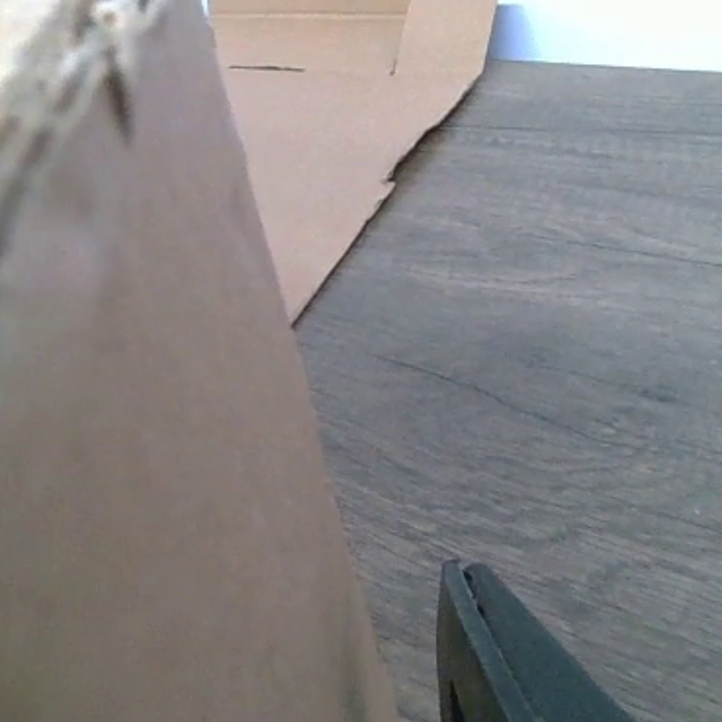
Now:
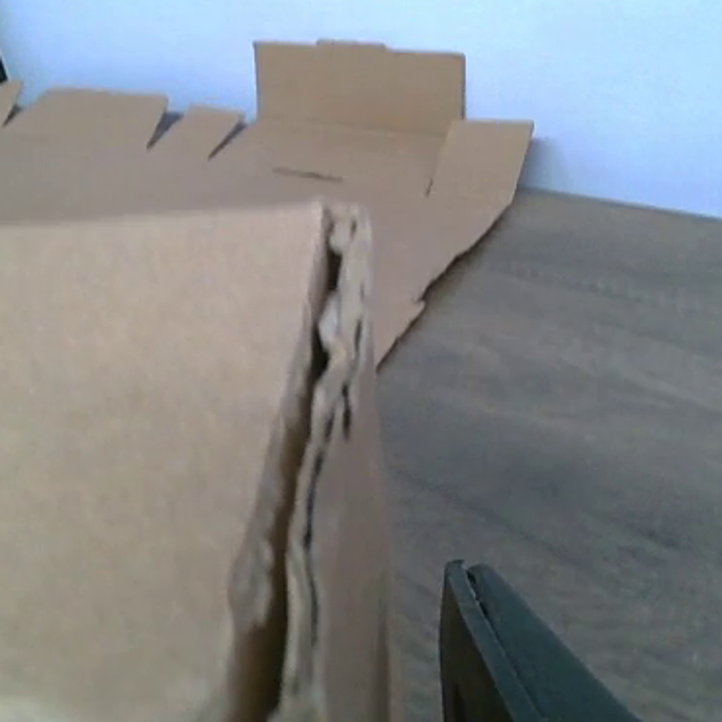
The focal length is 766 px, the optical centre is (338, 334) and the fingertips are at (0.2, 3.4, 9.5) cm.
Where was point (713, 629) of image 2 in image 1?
[715, 480]
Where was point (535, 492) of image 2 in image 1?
[519, 361]
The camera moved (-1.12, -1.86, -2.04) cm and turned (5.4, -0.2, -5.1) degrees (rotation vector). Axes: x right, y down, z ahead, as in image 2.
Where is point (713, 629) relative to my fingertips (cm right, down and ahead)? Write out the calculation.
In image 1: (715, 480)
Lens distortion: small
Without the rotation = (715, 480) rotated by (-5.4, 0.2, 5.1) degrees = (710, 591)
Parallax in y = 591 - 629 = -38 px
Pixels from centre = 591 - 334 = 257 px
Depth = (focal length * move down - pixels from centre * move ahead) / parallax = (766 * (-1.86) - 257 * (-2.04)) / (-38) = (-1424.76 - (-524.28)) / (-38) = -900.48 / (-38) = 23.7 cm
Right of the camera: about 11.7 cm
Down from the camera: about 9.2 cm
From the fingertips = (right, down, depth) - fingertips = (11.7, 9.2, 23.7) - (0.2, 3.4, 9.5) = (11.5, 5.8, 14.2) cm
Between the fingers? no
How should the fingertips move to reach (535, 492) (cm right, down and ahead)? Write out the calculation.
In image 1: (519, 361)
Lens distortion: small
Without the rotation = (519, 361) rotated by (-5.4, 0.2, 5.1) degrees = (517, 450)
Parallax in y = 450 - 492 = -42 px
Pixels from centre = 450 - 334 = 116 px
Depth = (focal length * move down - pixels from centre * move ahead) / parallax = (766 * (-1.86) - 116 * (-2.04)) / (-42) = (-1424.76 - (-236.64)) / (-42) = -1188.12 / (-42) = 28.3 cm
Right of the camera = (x - centre x) * depth / focal length = (535 - 338) * 28.3 / 766 = 7.3 cm
Down from the camera = (y - centre y) * depth / focal length = (492 - 334) * 28.3 / 766 = 5.8 cm
From the fingertips = (right, down, depth) - fingertips = (7.3, 5.8, 28.3) - (0.2, 3.4, 9.5) = (7.1, 2.4, 18.8) cm
Between the fingers? no
